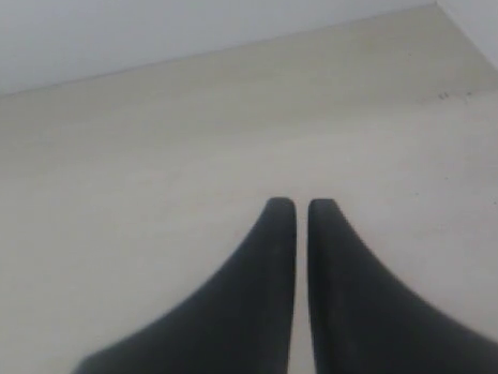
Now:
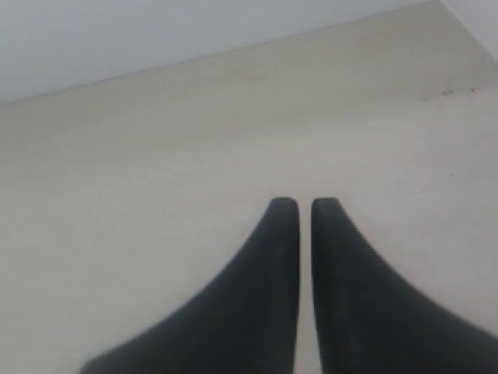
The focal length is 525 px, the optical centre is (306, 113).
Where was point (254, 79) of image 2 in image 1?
[250, 79]
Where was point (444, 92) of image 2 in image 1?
[441, 96]
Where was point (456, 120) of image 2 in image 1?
[453, 124]
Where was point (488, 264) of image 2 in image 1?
[484, 268]
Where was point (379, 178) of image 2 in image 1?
[375, 180]
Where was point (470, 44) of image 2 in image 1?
[467, 49]
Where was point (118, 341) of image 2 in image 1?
[110, 339]
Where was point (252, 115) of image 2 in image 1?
[248, 114]
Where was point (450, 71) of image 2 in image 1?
[447, 75]
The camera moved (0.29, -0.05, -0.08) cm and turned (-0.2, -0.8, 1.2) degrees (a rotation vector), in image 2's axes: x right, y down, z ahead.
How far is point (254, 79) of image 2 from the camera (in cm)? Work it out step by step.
Match in image 1: (250, 79)
Lens distortion: small
Corrected for the turn = (250, 79) rotated by (0.2, 0.8, -1.2) degrees = (257, 78)
Disparity in x = 257 - 254 = 3 px, too small to triangulate
Depth by eye ≈ 48.8 cm
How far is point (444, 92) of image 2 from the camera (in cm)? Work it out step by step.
Match in image 1: (441, 96)
Lens distortion: small
Corrected for the turn = (441, 96) rotated by (0.2, 0.8, -1.2) degrees = (448, 91)
Disparity in x = 448 - 444 = 4 px, too small to triangulate
Depth by eye ≈ 39.7 cm
